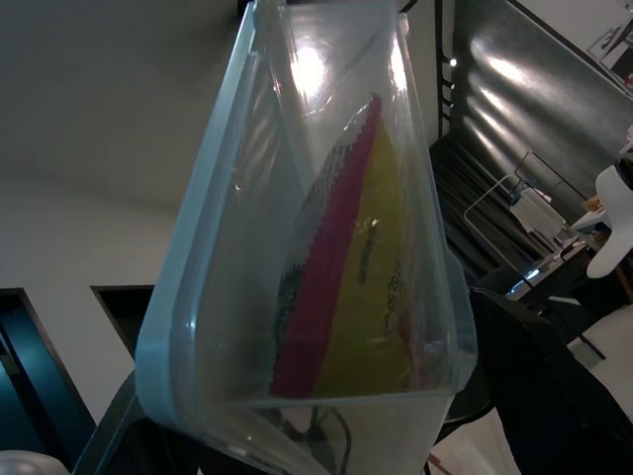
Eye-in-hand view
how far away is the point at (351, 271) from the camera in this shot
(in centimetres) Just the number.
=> 9.2
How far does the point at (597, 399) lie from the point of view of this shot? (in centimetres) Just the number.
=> 6.6
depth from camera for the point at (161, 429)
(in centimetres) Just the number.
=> 6.7
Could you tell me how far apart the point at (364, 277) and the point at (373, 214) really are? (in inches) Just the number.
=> 0.7
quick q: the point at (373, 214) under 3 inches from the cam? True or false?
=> False
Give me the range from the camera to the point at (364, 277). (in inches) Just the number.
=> 3.6
